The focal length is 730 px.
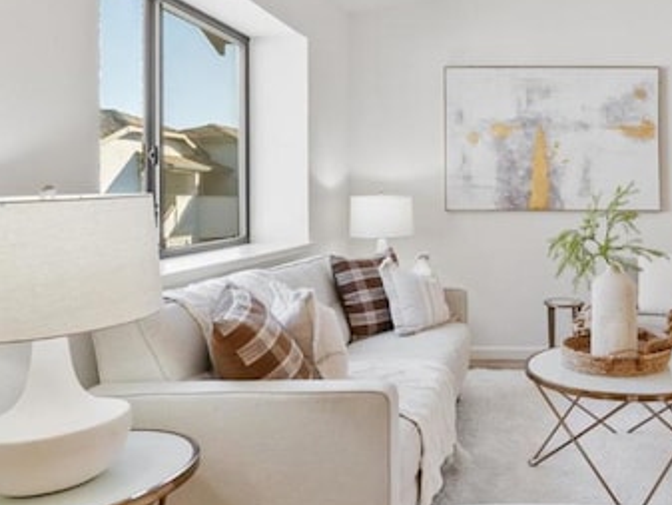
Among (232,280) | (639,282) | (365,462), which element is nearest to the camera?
(365,462)

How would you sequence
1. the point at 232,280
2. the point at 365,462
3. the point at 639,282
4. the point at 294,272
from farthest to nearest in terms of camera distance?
the point at 639,282
the point at 294,272
the point at 232,280
the point at 365,462

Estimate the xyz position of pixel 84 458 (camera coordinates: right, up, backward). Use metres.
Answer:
(-0.49, -0.41, -1.51)

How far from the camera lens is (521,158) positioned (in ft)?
16.5

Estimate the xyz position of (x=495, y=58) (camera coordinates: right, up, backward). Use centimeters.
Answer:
(112, 136, -508)

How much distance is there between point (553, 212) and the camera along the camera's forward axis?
16.4 ft

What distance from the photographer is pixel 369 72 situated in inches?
206

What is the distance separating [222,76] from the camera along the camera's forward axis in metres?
4.16

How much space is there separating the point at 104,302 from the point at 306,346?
40.1 inches

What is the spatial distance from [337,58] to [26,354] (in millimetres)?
3469

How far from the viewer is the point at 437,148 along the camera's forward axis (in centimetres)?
517

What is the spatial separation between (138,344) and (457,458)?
1515 mm

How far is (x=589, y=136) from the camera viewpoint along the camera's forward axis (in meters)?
4.94

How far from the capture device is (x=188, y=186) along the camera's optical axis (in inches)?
146

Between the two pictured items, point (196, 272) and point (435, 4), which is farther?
point (435, 4)

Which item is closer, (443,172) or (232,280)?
(232,280)

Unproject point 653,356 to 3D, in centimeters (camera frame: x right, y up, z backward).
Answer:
(116, -38, -256)

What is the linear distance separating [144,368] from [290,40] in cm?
271

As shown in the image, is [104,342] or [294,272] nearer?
[104,342]

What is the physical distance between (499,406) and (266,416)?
7.13 ft

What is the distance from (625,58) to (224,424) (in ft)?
13.6

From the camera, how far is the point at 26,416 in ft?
5.02

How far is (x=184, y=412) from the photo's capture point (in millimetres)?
1987
